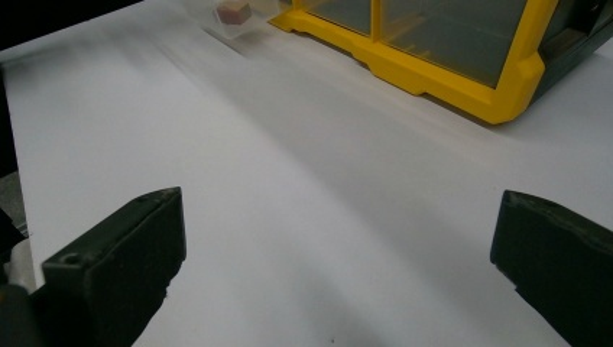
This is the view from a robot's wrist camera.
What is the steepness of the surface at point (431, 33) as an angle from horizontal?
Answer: 90°
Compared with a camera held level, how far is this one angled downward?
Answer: 49°
